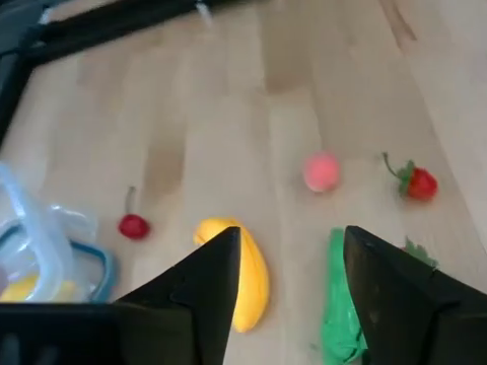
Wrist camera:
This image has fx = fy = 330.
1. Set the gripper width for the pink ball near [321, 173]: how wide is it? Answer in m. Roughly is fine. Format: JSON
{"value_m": 0.03}
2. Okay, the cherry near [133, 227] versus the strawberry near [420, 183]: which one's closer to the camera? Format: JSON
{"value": "strawberry"}
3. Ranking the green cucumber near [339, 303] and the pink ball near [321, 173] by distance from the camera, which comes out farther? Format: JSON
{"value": "pink ball"}
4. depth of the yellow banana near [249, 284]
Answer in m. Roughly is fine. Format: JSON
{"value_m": 0.23}
